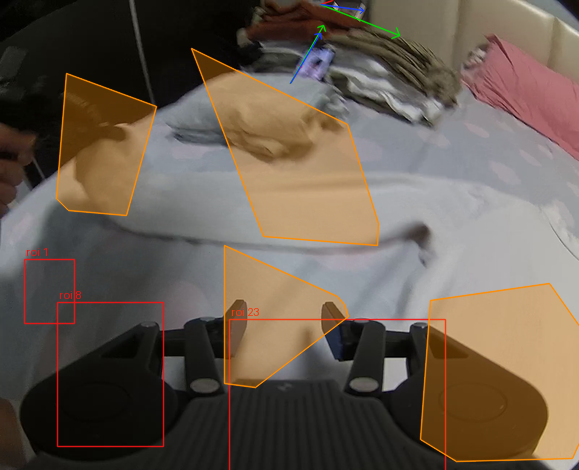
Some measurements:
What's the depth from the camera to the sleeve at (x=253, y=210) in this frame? 33.2 cm
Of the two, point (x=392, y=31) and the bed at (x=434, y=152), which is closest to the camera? the bed at (x=434, y=152)
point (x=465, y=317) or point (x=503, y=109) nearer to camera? point (x=465, y=317)
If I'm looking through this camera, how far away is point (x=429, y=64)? 40.6 cm
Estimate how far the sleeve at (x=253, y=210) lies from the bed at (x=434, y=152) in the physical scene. 36.5 cm
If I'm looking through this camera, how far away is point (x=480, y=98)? 72.3 cm
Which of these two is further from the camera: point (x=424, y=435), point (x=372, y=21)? point (x=372, y=21)
